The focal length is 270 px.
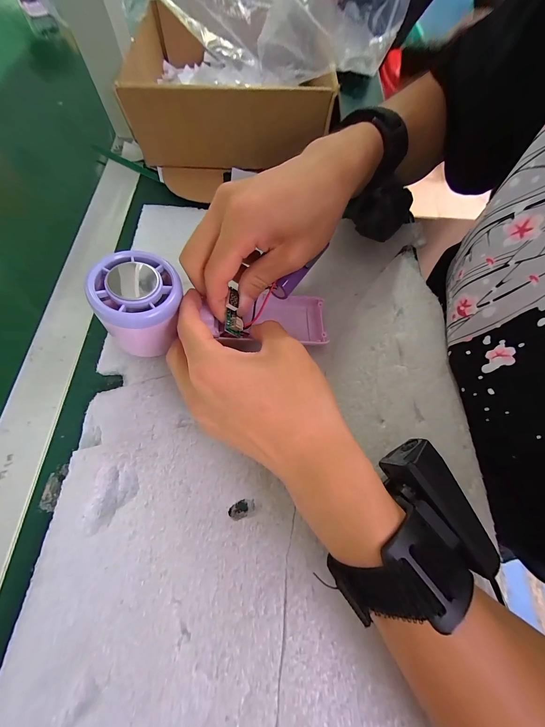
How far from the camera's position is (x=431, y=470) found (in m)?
0.153

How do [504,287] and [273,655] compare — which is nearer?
[273,655]

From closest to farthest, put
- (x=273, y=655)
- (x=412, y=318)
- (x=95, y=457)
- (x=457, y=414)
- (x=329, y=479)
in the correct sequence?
(x=329, y=479)
(x=273, y=655)
(x=95, y=457)
(x=457, y=414)
(x=412, y=318)

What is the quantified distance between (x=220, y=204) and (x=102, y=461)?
0.180 meters

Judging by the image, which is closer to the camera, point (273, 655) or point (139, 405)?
point (273, 655)

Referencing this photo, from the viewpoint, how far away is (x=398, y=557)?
4.40 inches

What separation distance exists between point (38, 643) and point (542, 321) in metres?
0.351

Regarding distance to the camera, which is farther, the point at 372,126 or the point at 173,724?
the point at 372,126

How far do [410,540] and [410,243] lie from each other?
26.6 centimetres

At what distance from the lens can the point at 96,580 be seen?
155 millimetres

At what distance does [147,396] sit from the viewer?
197 mm

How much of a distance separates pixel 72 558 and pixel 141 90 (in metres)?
0.365

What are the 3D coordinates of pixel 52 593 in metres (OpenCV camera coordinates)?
(-0.125, 0.131, 0.152)

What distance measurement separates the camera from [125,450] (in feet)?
0.602

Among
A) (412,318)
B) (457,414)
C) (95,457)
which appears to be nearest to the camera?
(95,457)

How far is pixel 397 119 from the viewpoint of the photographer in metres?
0.205

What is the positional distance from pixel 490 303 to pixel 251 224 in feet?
0.589

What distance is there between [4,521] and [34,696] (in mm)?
93

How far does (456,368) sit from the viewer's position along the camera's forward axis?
0.209 meters

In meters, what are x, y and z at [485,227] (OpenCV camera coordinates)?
(0.153, -0.098, 0.192)

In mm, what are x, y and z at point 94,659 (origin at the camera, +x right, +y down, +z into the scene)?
(-94, 156, 141)

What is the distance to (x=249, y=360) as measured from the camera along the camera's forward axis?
0.145 meters

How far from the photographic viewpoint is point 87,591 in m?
0.153
